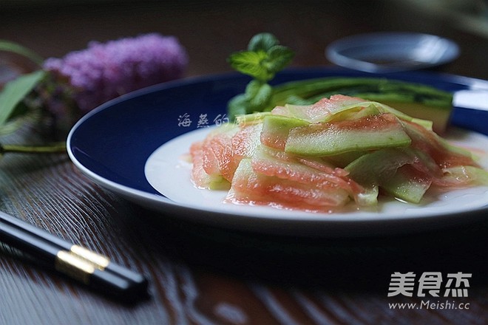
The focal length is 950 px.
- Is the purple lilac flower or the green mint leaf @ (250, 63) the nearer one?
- The green mint leaf is closest.
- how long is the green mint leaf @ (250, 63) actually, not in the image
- Around 2.3 centimeters long.
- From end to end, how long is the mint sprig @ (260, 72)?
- It comes to about 4.7 centimeters.
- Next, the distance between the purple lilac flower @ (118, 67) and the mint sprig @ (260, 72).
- approx 10.7 centimeters
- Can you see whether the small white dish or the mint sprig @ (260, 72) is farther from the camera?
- I think the small white dish.
